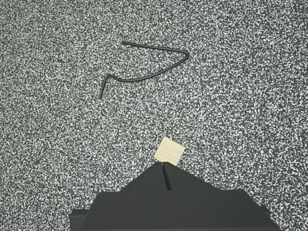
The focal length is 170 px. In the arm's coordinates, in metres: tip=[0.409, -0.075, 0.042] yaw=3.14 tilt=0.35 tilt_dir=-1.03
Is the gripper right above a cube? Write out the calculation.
Cube: at (169, 151)
Where the gripper would land: (170, 159)
Error right in the image ≈ -0.001 m
Error up in the image ≈ 0.012 m
Image right, in the arm's axes = (cos(yaw), sin(yaw)) = (cos(3.14), sin(3.14)) = (-1.000, 0.002)
Image up, in the arm's axes = (-sin(yaw), cos(yaw)) = (-0.002, -1.000)
Move = error right × image right + error up × image up = -0.001 × (-1.000, 0.002) + 0.012 × (-0.002, -1.000) = (0.001, -0.012) m
Target = tip + move = (0.409, -0.075) + (0.001, -0.012) = (0.410, -0.087) m
Length of the move = √(0.001² + (-0.012)²) = 0.012 m
Lined up (within 0.02 m)? 0.012 < 0.02, so yes
